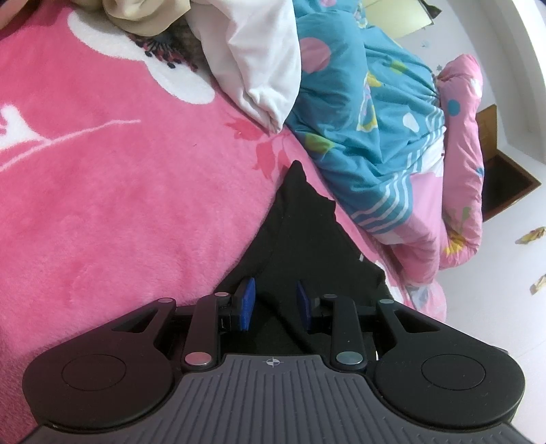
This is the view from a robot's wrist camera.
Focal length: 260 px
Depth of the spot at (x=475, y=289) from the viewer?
1.336 metres.

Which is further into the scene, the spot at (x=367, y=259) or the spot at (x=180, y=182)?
The spot at (x=367, y=259).

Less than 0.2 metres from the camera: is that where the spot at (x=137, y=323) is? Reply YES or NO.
YES.

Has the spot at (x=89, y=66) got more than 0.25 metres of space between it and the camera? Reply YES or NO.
NO.

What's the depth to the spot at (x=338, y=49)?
0.307 metres.

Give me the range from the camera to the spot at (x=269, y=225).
0.209 metres.

